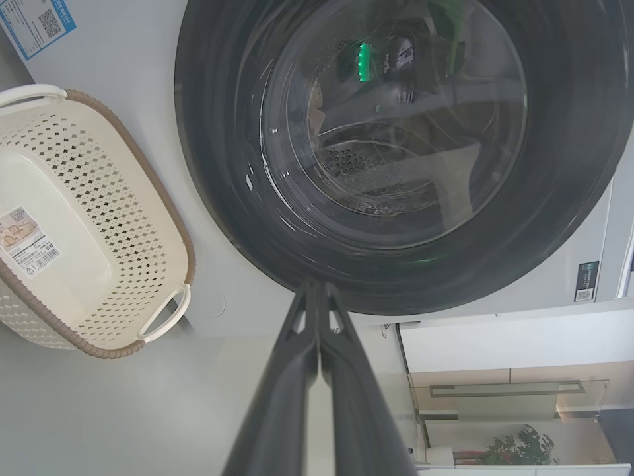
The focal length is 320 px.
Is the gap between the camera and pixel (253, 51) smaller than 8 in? No
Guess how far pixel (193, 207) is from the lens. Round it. About 19 in
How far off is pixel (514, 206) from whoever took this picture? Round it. About 15 in
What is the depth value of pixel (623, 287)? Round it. About 16 in
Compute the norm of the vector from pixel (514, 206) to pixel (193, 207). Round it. About 17 in
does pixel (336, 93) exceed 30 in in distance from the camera No
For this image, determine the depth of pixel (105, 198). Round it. About 19 in
